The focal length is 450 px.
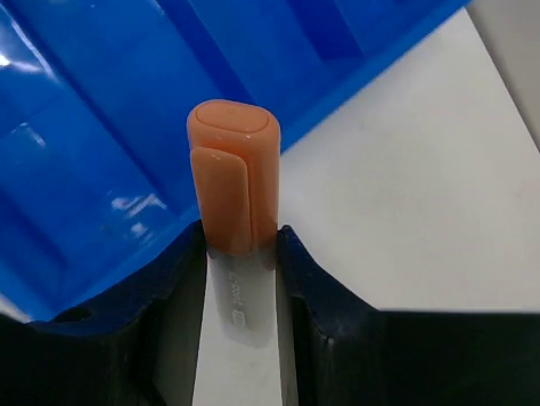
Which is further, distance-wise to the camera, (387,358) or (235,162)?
(235,162)

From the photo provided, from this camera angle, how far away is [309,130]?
0.27 meters

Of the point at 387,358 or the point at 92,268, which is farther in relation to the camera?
the point at 92,268

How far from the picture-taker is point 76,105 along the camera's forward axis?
11.41 inches

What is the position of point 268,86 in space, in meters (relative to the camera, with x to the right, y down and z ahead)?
(-0.001, -0.089, 0.336)

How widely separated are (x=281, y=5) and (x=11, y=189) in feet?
0.75

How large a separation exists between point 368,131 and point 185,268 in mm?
310

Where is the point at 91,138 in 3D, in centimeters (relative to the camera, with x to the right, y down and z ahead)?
(-12.1, -4.4, 29.8)

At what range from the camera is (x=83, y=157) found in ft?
0.98

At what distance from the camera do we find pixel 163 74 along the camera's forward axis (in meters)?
0.31

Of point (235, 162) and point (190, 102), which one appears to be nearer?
point (235, 162)

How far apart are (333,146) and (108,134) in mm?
180

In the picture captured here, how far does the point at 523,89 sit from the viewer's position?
417 mm

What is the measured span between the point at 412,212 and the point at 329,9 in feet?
0.69

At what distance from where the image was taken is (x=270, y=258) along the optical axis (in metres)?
0.15

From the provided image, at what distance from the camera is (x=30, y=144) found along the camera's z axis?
285 mm

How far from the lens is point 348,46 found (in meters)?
0.30

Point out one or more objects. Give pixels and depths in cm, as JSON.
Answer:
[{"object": "orange highlighter", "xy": [235, 168], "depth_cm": 11.4}]
